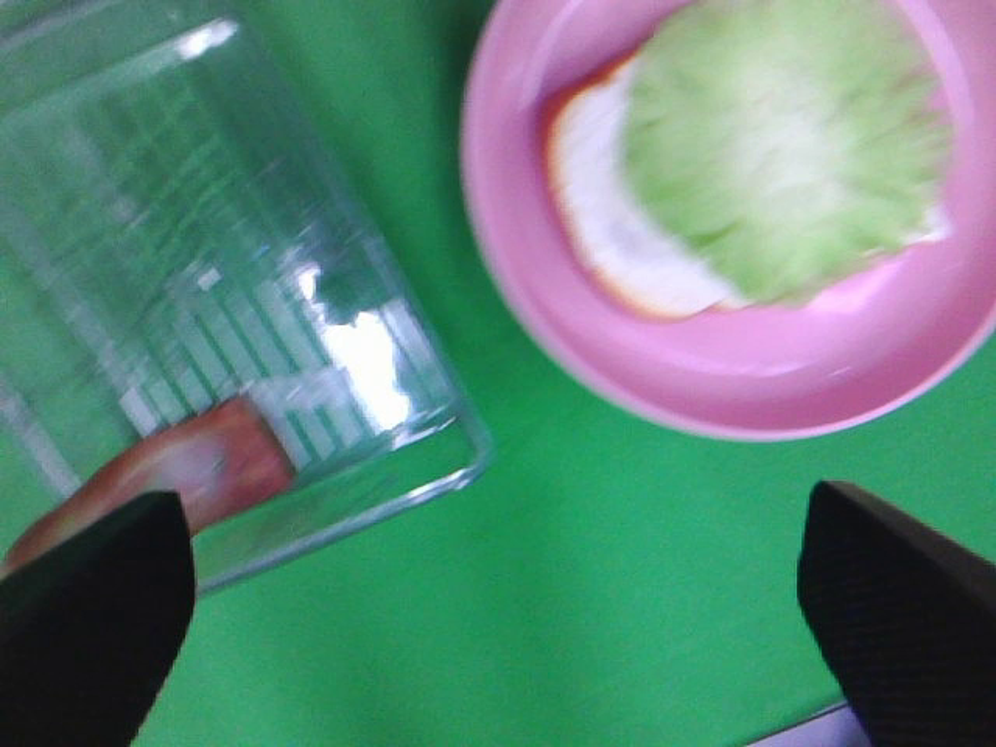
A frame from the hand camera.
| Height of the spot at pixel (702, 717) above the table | 0.000m |
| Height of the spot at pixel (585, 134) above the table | 0.025m |
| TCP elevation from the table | 0.183m |
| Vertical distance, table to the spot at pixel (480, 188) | 0.030m |
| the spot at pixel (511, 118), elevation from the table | 0.015m |
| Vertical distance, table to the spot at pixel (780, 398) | 0.017m |
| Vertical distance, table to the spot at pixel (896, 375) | 0.023m |
